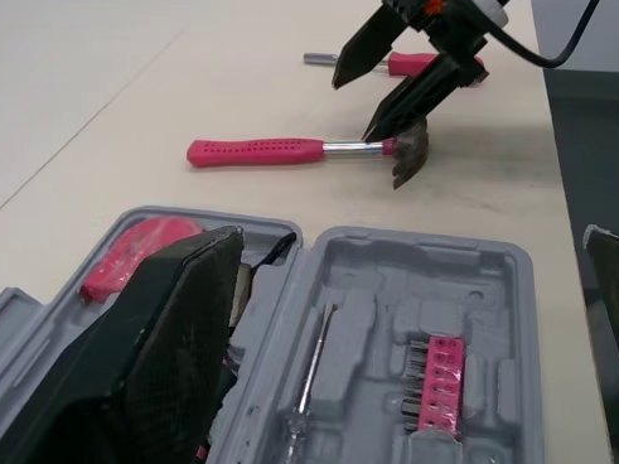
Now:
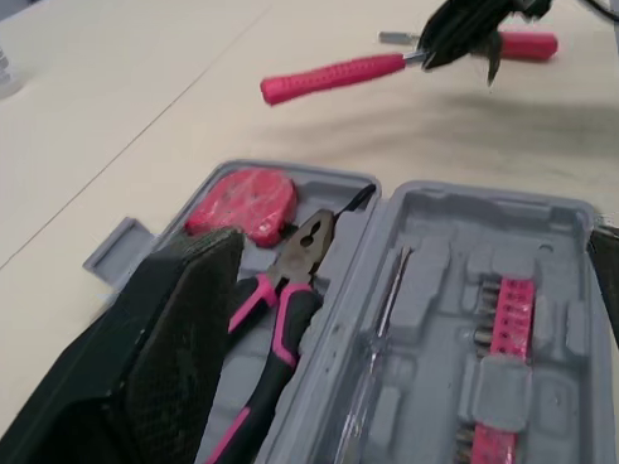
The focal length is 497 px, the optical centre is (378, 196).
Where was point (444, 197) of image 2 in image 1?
[369, 243]
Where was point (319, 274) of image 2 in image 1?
[233, 341]
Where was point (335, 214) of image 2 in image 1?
[253, 268]
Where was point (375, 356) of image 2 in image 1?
[295, 437]
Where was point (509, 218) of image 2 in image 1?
[437, 264]
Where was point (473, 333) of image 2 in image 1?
[401, 401]
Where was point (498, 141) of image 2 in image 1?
[425, 174]
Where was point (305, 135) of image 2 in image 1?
[221, 173]
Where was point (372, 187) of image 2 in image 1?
[292, 235]
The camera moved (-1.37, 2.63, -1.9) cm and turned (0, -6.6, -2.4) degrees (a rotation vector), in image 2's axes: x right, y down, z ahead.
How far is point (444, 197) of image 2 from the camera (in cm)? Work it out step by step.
Same point in image 1: (369, 243)
Lens distortion: small
Corrected for the turn = (369, 243) rotated by (0, 6.6, 2.4) degrees = (424, 244)
Disparity in y = 244 - 197 = 47 px
Pixels from centre = 244 - 196 = 48 px
Depth = (focal length * move down - pixels from centre * move ahead) / disparity = (497 * 2.63 - 48 * (-1.9)) / 47 = (1307.11 - (-91.2)) / 47 = 1398.31 / 47 = 29.8 cm
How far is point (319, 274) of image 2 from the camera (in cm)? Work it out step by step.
Same point in image 1: (233, 341)
Lens distortion: small
Corrected for the turn = (233, 341) rotated by (0, 6.6, 2.4) degrees = (288, 332)
Disparity in y = 332 - 274 = 58 px
Pixels from centre = 332 - 196 = 136 px
Depth = (focal length * move down - pixels from centre * move ahead) / disparity = (497 * 2.63 - 136 * (-1.9)) / 58 = (1307.11 - (-258.4)) / 58 = 1565.51 / 58 = 27.0 cm
